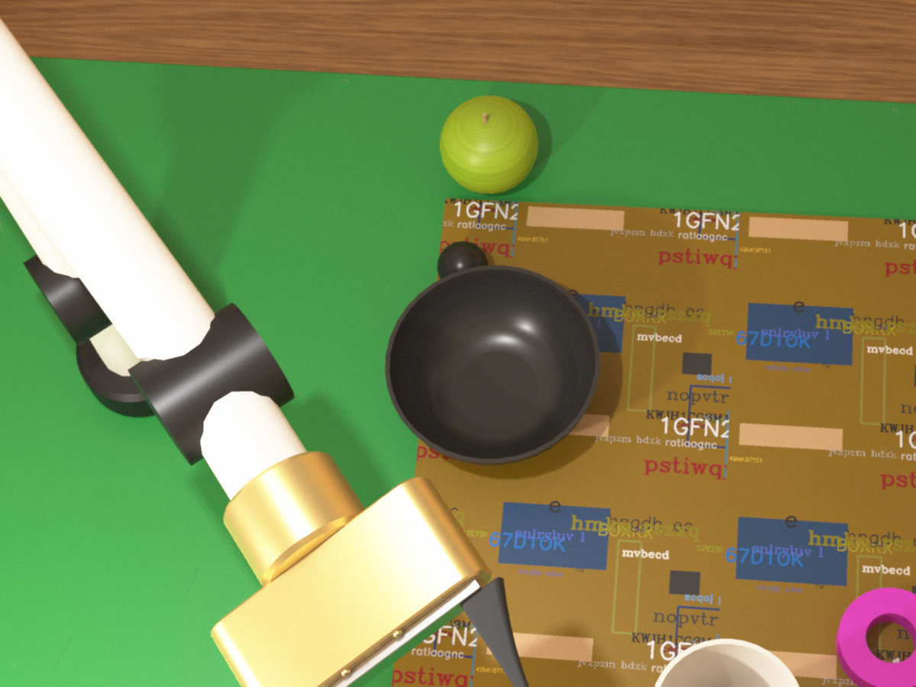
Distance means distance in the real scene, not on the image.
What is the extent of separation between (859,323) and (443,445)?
0.965 feet

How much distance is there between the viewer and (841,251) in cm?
145.7

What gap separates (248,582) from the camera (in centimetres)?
139.9

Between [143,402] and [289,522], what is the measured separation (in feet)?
1.185

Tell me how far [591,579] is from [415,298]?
219 millimetres

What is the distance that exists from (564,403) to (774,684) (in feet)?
0.837

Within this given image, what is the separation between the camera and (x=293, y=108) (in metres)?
1.543

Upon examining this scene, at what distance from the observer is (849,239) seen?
1.461 metres

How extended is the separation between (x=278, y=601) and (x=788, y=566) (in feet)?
1.335

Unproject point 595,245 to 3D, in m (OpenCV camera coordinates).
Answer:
(0.095, -0.068, 1.475)

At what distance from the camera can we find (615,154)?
4.939 feet

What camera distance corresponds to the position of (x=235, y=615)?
1109mm

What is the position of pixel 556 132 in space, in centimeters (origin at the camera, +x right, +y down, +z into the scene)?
(7.0, -15.1, 151.7)

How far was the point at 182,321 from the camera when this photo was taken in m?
1.138

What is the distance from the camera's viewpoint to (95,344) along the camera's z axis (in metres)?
1.393

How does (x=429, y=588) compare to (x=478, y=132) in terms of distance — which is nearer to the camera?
(x=429, y=588)

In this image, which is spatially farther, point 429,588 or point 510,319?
point 510,319

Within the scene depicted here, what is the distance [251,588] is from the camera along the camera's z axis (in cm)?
139.8

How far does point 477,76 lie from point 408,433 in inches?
36.68

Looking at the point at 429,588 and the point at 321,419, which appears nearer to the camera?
the point at 429,588

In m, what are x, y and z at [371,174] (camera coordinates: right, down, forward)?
(-0.062, -0.121, 1.515)
